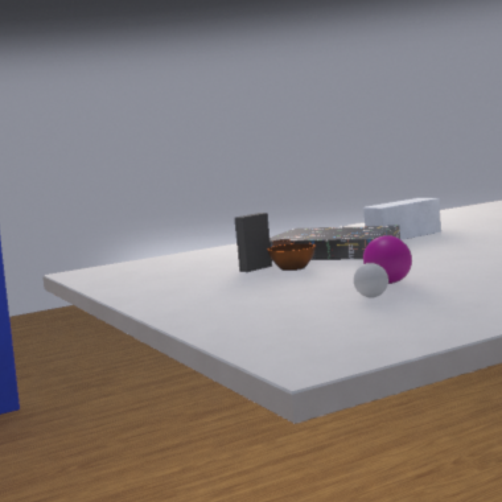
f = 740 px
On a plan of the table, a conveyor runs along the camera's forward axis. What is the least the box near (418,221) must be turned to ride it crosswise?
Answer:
35°
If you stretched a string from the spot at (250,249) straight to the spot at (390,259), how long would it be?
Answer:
30 centimeters
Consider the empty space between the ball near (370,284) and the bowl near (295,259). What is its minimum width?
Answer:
22 centimeters
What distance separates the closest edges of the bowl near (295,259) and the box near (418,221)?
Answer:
23 centimeters
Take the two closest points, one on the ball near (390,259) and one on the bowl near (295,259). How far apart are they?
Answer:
15 centimeters
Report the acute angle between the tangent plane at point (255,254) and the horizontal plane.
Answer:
90°
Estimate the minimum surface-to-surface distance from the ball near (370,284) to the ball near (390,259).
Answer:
3 centimeters
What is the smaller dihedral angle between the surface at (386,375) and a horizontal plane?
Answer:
89°
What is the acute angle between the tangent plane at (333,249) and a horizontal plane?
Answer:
90°
